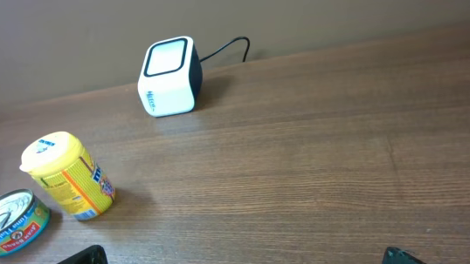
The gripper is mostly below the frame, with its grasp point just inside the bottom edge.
Gripper needs to go left or right to reach the yellow canister at <59, 165>?
a: right
b: left
b
Gripper needs to go left or right to reach the can at <7, 223>?
a: right
b: left
b
What's the approach-axis offset to the can at <7, 223> from the fingertips?
a: 0.091 metres
b: 0.326 metres
c: 0.616 metres
d: 0.173 metres
d
what depth is the yellow canister at <59, 165> at
a: 0.113 metres
b: 0.276 metres
c: 0.176 metres
b
